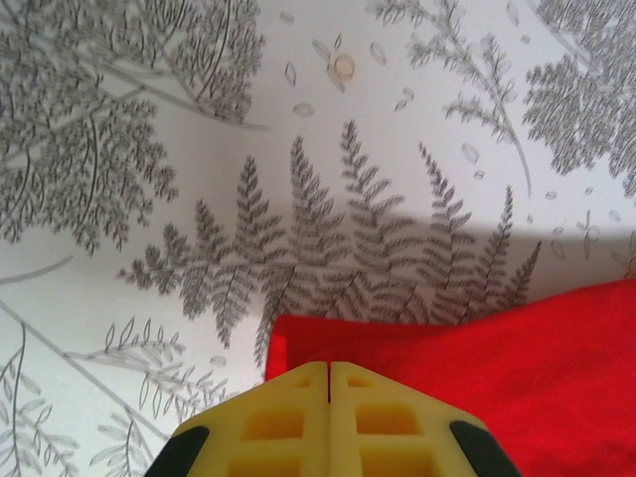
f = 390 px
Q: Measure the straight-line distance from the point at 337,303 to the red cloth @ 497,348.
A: about 71 mm
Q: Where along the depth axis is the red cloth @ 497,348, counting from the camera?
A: about 155 mm
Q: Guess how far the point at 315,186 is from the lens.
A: about 133 mm
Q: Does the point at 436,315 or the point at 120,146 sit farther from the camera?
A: the point at 436,315
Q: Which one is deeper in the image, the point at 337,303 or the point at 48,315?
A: the point at 337,303
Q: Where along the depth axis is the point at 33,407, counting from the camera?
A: about 112 mm
